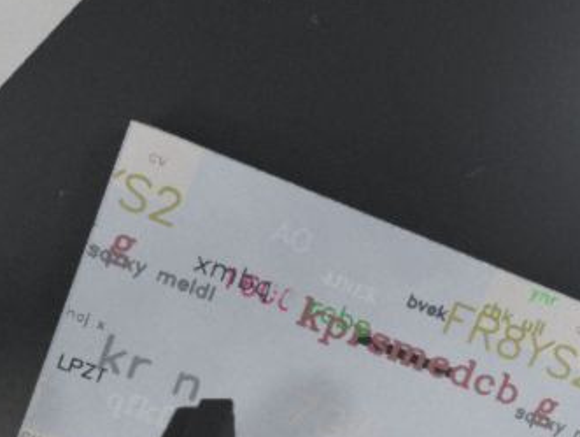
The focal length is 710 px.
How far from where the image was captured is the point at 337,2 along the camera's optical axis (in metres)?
0.20

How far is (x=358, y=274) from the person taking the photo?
18.9 centimetres

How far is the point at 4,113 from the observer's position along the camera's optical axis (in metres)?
0.21

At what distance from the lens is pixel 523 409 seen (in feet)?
0.62

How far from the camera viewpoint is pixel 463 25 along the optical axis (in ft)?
0.66

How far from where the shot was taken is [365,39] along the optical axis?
20.3 cm

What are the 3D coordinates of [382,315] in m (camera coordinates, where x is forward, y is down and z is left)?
(0.189, 0.026, -0.025)

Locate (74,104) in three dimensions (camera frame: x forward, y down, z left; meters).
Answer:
(0.208, -0.031, 0.059)

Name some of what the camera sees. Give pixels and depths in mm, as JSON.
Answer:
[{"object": "book", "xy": [326, 415], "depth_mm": 191}]

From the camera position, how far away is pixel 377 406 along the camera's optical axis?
0.625 ft

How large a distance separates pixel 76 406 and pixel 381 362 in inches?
3.26

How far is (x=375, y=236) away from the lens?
18.8cm
